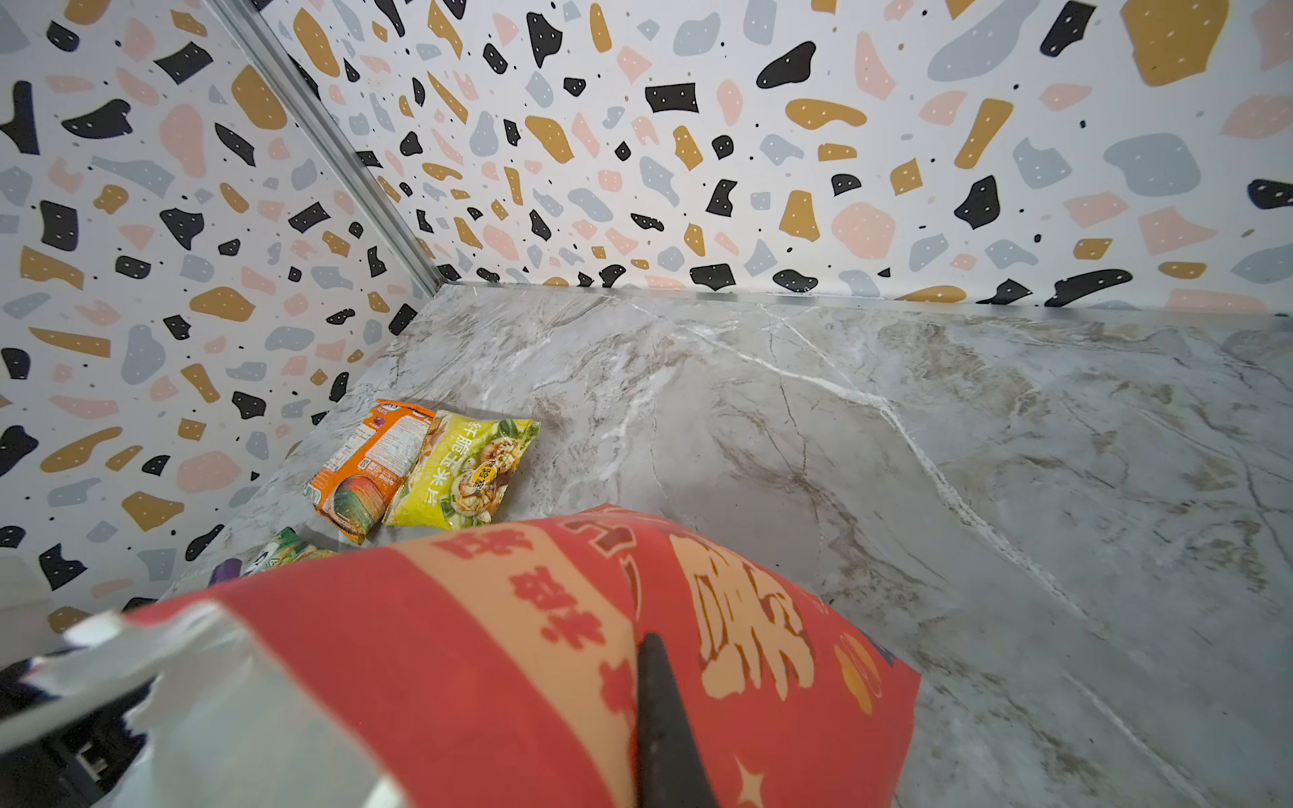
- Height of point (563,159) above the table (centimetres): 15.7
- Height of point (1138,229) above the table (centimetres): 5.2
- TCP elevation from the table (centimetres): 24.5
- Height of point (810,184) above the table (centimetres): 10.4
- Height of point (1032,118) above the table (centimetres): 14.0
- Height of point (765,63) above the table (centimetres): 20.7
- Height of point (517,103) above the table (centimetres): 22.0
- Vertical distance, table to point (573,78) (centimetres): 22.9
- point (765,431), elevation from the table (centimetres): 0.0
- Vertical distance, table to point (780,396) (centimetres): 0.0
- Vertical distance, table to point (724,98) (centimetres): 18.7
